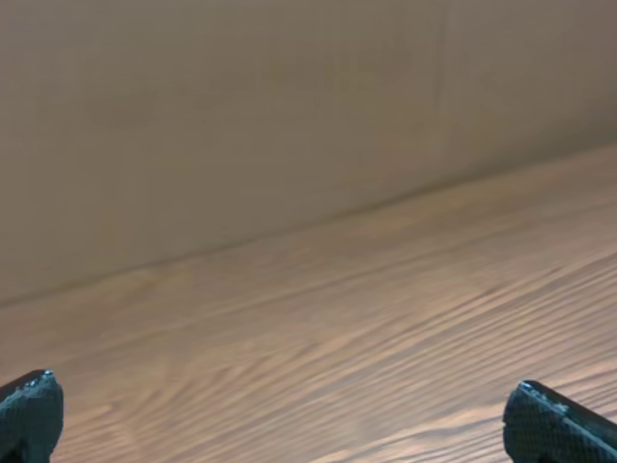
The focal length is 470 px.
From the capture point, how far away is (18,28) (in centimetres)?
43.3

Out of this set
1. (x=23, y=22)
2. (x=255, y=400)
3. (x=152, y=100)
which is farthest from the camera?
(x=152, y=100)

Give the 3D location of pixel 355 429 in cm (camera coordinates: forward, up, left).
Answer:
(32.9, -13.8, -3.2)

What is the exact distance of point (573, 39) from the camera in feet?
2.17

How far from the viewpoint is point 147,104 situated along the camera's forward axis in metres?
0.51

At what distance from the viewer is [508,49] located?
0.63 m

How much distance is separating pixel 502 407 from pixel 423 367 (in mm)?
66

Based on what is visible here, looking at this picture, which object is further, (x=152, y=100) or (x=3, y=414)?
(x=152, y=100)

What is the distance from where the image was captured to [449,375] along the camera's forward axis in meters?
0.36

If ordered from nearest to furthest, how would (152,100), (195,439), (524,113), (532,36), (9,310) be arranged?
(195,439), (152,100), (9,310), (532,36), (524,113)

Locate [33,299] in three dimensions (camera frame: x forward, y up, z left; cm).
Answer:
(58.1, -8.7, 35.2)

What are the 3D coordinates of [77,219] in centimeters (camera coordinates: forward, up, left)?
(55.3, 1.4, 28.1)

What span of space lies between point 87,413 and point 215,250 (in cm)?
28.6

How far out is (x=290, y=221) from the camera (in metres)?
0.65

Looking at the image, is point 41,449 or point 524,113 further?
point 524,113

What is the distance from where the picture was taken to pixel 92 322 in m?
0.51

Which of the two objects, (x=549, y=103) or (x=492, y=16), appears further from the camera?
(x=549, y=103)

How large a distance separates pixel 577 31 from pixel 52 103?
2.223 ft

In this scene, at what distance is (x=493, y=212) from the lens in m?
0.60

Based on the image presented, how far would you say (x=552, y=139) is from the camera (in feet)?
2.43

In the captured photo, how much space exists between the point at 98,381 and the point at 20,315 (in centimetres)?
21.2

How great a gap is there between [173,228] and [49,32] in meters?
0.26

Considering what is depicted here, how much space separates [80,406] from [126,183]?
26.1 cm
